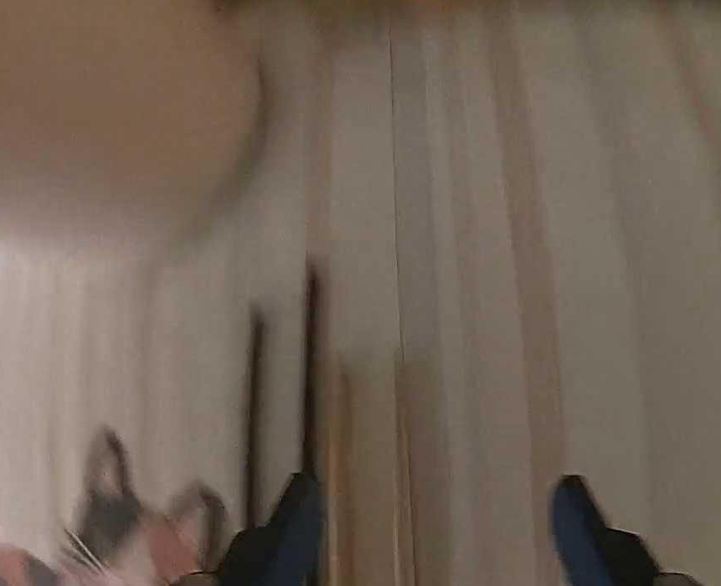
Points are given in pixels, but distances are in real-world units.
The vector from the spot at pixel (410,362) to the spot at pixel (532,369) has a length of 4.3 centimeters.
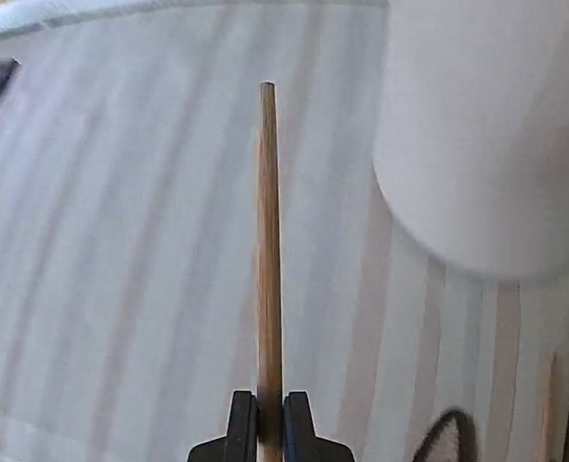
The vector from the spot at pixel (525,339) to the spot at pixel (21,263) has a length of 33.2 centimeters.
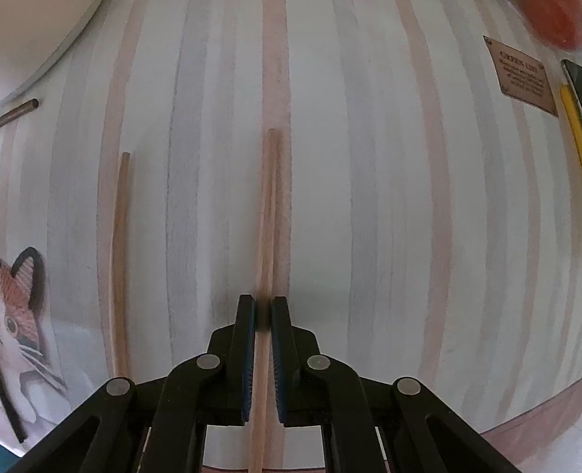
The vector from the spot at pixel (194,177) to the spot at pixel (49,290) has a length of 11.1 centimeters.
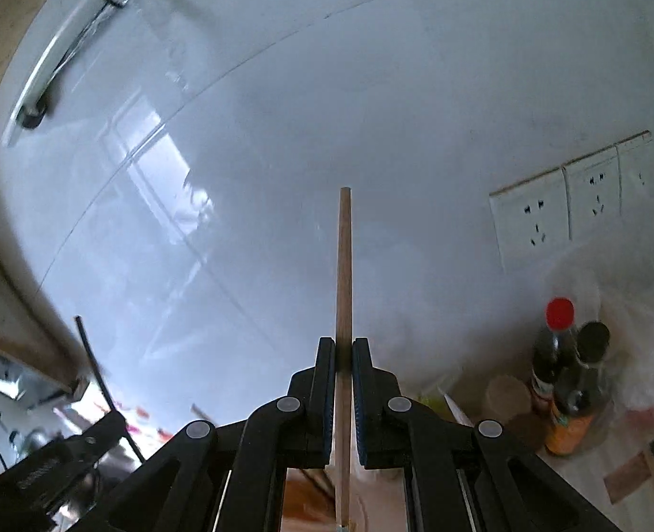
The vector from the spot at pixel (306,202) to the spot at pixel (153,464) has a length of 22.7 centimeters.
